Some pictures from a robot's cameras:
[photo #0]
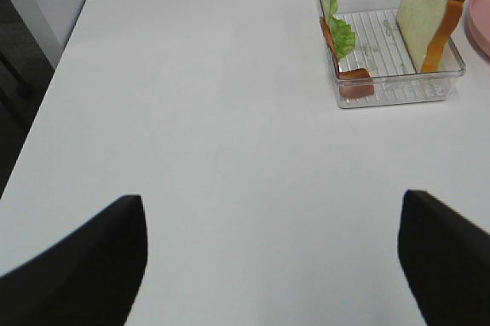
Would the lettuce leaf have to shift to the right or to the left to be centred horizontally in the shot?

left

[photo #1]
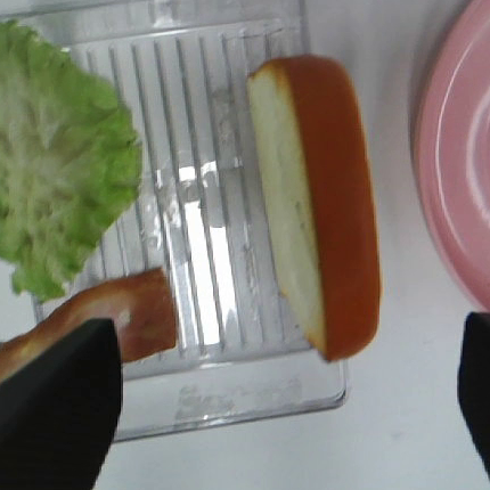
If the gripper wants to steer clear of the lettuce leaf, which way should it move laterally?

right

